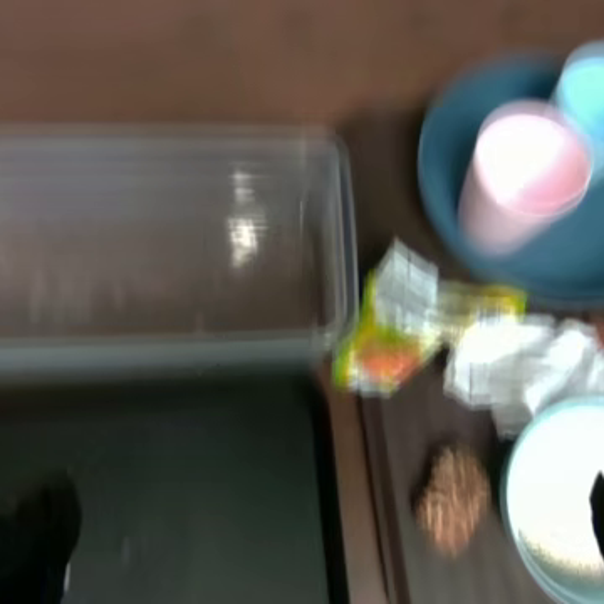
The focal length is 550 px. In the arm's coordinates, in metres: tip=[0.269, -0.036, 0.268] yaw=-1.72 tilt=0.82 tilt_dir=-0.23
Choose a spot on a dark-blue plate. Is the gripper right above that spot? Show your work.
Dark-blue plate: at (594, 259)
Where the gripper would land: (298, 502)
Gap right in the image ≈ 0.220 m
Gap up in the image ≈ 0.178 m
Image right, in the arm's axes = (cos(yaw), sin(yaw)) = (cos(-1.72), sin(-1.72)) = (-0.149, -0.989)
Image up, in the arm's axes = (-sin(yaw), cos(yaw)) = (0.989, -0.149)
Move = gap right × image right + gap up × image up = 0.220 × (-0.149, -0.989) + 0.178 × (0.989, -0.149) = (0.143, -0.244) m
Goal = tip + move = (0.269, -0.036) + (0.143, -0.244) = (0.412, -0.280) m
Distance to move = √(0.143² + (-0.244)²) = 0.283 m
Lined up (within 0.02 m)? 0.283 ≥ 0.02, so no
